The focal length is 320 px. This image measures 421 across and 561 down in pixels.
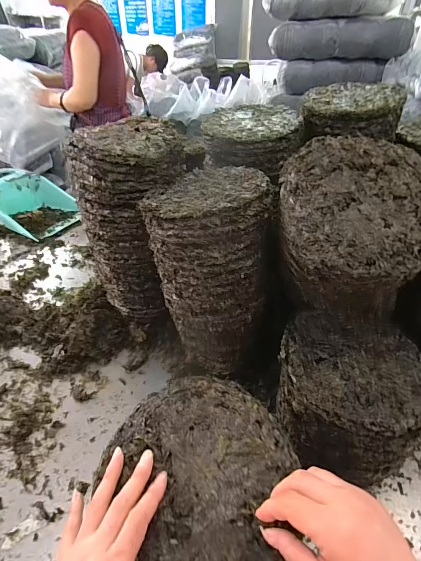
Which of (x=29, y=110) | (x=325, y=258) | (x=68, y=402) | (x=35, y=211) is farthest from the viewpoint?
(x=29, y=110)

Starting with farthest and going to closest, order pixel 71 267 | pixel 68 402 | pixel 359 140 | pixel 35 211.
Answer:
pixel 35 211, pixel 71 267, pixel 68 402, pixel 359 140

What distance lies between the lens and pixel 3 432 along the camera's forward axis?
54.9cm

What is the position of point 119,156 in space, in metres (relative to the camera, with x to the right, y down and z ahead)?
(-0.143, -0.194, 0.495)

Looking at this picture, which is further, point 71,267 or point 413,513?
point 71,267

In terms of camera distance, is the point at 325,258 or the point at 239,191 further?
the point at 239,191

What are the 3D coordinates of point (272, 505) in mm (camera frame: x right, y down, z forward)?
(51, 184, 259)

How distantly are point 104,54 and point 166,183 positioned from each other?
107.2 cm

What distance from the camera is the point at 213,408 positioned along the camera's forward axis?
0.35m

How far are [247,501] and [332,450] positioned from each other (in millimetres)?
171

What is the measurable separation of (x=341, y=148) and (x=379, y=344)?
286 mm

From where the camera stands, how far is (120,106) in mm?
1445

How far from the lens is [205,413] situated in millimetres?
350

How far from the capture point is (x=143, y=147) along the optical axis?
523mm

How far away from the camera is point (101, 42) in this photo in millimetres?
1229

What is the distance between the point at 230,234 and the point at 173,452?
26.9 centimetres

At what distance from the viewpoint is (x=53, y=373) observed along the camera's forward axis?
2.092 ft

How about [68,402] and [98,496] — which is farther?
[68,402]

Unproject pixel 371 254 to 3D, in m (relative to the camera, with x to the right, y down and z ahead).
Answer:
(0.190, -0.030, 0.372)

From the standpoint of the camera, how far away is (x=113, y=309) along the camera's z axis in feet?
2.51

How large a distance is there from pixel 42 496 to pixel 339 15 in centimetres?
287.7

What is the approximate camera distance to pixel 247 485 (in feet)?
1.01

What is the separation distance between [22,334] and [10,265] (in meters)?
0.35
